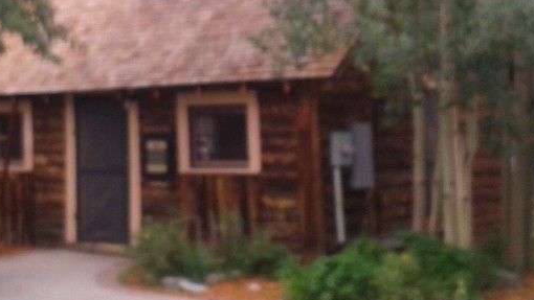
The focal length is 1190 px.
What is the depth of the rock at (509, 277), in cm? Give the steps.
Edges: (493, 272), (521, 283)
Physical size ≈ 32.3 cm
Apparent size = √((521 − 493)² + (283 − 272)²) = 30 px
Distance = focal length × physical size ÷ apparent size = 1190 × 32.3 ÷ 30 = 1281.2 cm
